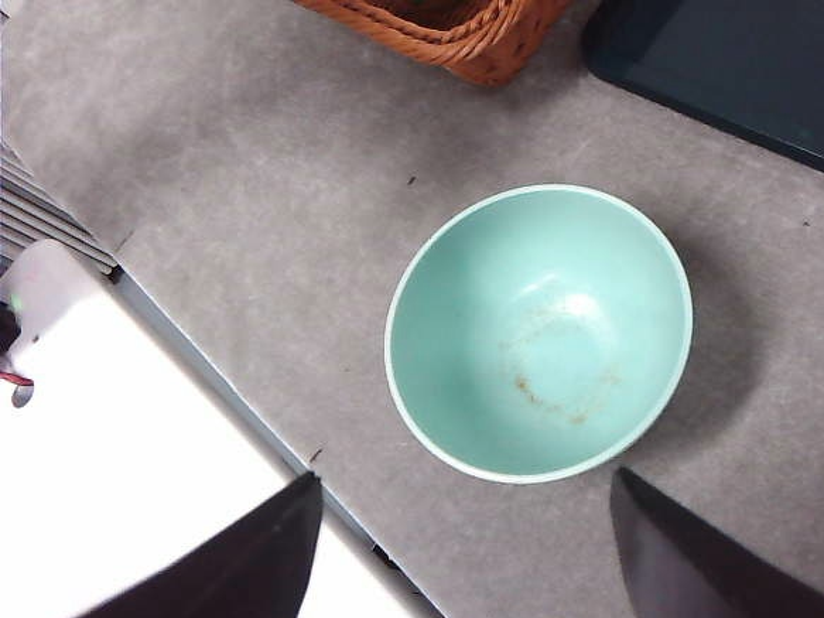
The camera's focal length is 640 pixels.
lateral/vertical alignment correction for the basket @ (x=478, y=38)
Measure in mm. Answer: Right: 6 millimetres, up: 93 millimetres
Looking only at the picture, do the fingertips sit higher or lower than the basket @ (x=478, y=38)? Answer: Lower
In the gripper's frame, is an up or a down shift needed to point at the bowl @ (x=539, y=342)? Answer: Down
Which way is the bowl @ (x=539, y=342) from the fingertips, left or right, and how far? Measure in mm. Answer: Right: 35 millimetres
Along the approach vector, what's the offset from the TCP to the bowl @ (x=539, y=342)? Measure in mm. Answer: 173 millimetres
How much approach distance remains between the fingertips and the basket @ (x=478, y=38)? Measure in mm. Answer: 215 millimetres
